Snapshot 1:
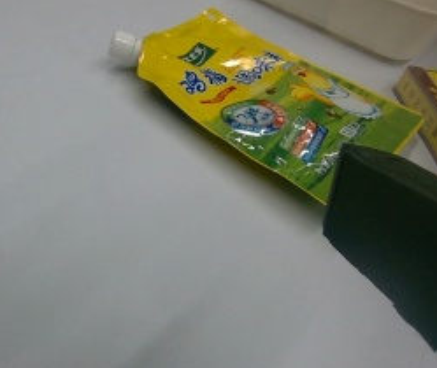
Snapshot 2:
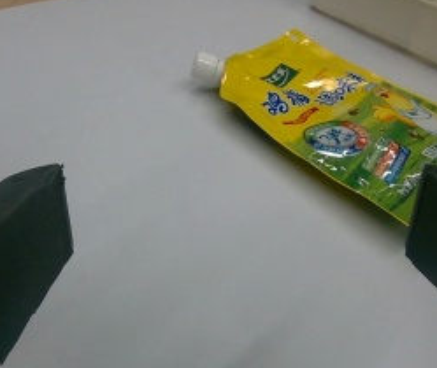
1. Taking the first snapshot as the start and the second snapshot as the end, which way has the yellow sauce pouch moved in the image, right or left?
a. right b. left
a
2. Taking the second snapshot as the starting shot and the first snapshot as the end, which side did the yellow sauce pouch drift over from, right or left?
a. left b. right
b
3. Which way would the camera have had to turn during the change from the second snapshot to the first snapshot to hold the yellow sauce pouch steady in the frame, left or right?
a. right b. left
b
